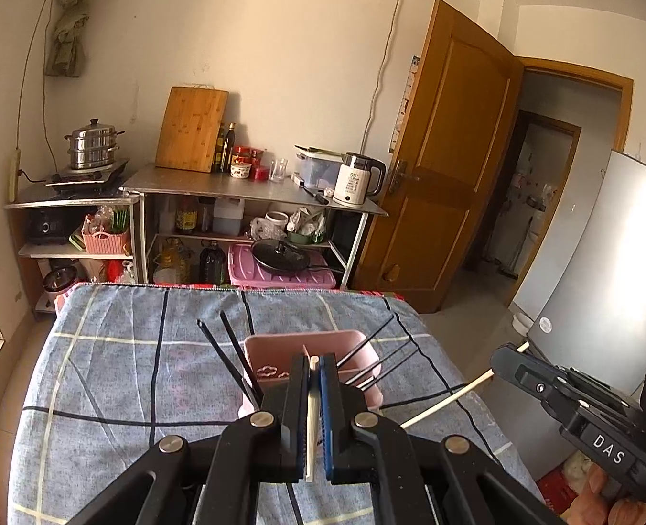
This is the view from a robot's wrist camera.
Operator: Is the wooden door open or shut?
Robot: Open
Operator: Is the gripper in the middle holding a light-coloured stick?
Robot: Yes, the gripper is holding a light-coloured stick between its jaws.
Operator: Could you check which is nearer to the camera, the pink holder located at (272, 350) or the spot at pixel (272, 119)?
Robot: Looking at the pink holder located at (272, 350) and the spot at pixel (272, 119), the camera sits closer to the pink holder located at (272, 350).
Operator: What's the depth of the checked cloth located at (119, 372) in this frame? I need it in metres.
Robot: The scene depth at the checked cloth located at (119, 372) is 0.340m.
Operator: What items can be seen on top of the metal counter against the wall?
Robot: There is a wooden cutting board, some bottles, several jars, a clear plastic container and a kettle.
